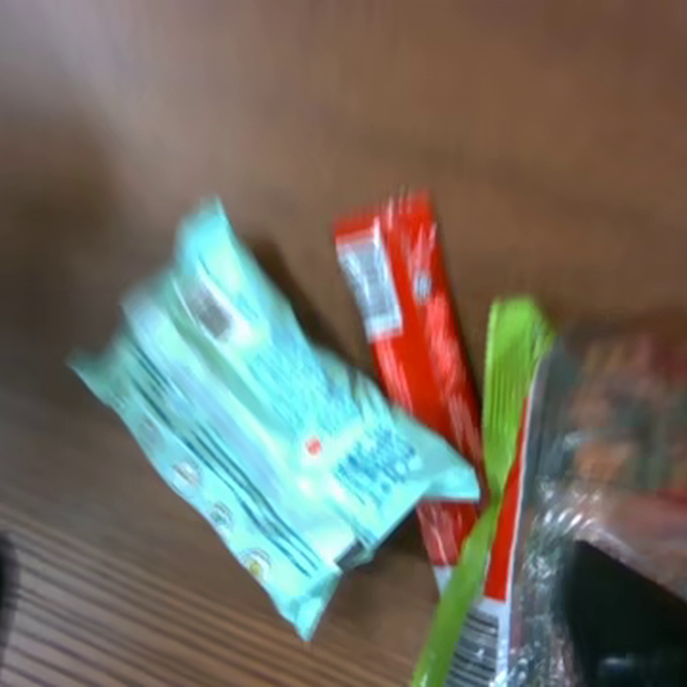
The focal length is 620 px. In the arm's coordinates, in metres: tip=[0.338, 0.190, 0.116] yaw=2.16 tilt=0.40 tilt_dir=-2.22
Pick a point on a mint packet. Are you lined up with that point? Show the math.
Mint packet: at (271, 432)
Where the gripper would land: (331, 433)
Error right in the picture ≈ -0.019 m
Error up in the picture ≈ 0.001 m
Picture right, in the arm's axes = (cos(yaw), sin(yaw)) = (cos(2.16), sin(2.16)) = (-0.556, 0.831)
Picture up, in the arm's axes = (-sin(yaw), cos(yaw)) = (-0.831, -0.556)
Move = error right × picture right + error up × picture up = -0.019 × (-0.556, 0.831) + 0.001 × (-0.831, -0.556) = (0.010, -0.016) m
Target = tip + move = (0.338, 0.190) + (0.010, -0.016) = (0.348, 0.174) m
Length of the move = √(0.010² + (-0.016)²) = 0.019 m
Lined up (within 0.02 m)? 0.019 < 0.02, so yes
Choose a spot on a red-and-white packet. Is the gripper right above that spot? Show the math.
Red-and-white packet: at (390, 256)
Where the gripper would land: (331, 433)
Error right in the picture ≈ 0.019 m
Error up in the picture ≈ 0.058 m
Picture right, in the arm's axes = (cos(yaw), sin(yaw)) = (cos(2.16), sin(2.16)) = (-0.556, 0.831)
Picture up, in the arm's axes = (-sin(yaw), cos(yaw)) = (-0.831, -0.556)
Move = error right × picture right + error up × picture up = 0.019 × (-0.556, 0.831) + 0.058 × (-0.831, -0.556) = (-0.059, -0.016) m
Target = tip + move = (0.338, 0.190) + (-0.059, -0.016) = (0.279, 0.174) m
Length of the move = √((-0.059)² + (-0.016)²) = 0.061 m
Lined up (within 0.02 m)? 0.061 ≥ 0.02, so no
